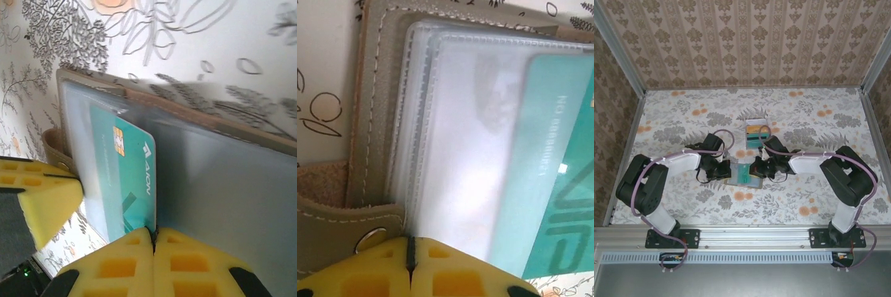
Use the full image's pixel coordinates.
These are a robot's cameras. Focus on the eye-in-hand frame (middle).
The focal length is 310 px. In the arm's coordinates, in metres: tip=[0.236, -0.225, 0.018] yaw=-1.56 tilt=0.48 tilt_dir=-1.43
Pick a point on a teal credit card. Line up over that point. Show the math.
Teal credit card: at (568, 171)
Going straight down, the gripper lands at: (400, 240)
Error right in the picture ≈ 0.054 m
Error up in the picture ≈ 0.017 m
Picture right, in the arm's axes = (cos(yaw), sin(yaw)) = (cos(-1.56), sin(-1.56)) = (0.011, -1.000)
Picture up, in the arm's axes = (-sin(yaw), cos(yaw)) = (1.000, 0.011)
Move = error right · picture right + error up · picture up = 0.054 · (0.011, -1.000) + 0.017 · (1.000, 0.011) = (0.018, -0.054) m
New position = tip + move = (0.236, -0.225) + (0.018, -0.054) = (0.254, -0.279) m
Length of the move = √(0.018² + (-0.054)²) = 0.057 m
Lined up before moving (within 0.02 m)? 0.057 ≥ 0.02, so no
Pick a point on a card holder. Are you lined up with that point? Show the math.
Card holder: at (377, 107)
Going straight down, the gripper lands at: (400, 240)
Error right in the picture ≈ -0.008 m
Error up in the picture ≈ 0.046 m
Picture right, in the arm's axes = (cos(yaw), sin(yaw)) = (cos(-1.56), sin(-1.56)) = (0.011, -1.000)
Picture up, in the arm's axes = (-sin(yaw), cos(yaw)) = (1.000, 0.011)
Move = error right · picture right + error up · picture up = -0.008 · (0.011, -1.000) + 0.046 · (1.000, 0.011) = (0.046, 0.009) m
New position = tip + move = (0.236, -0.225) + (0.046, 0.009) = (0.282, -0.216) m
Length of the move = √(0.046² + 0.009²) = 0.047 m
Lined up (within 0.02 m)? 0.047 ≥ 0.02, so no
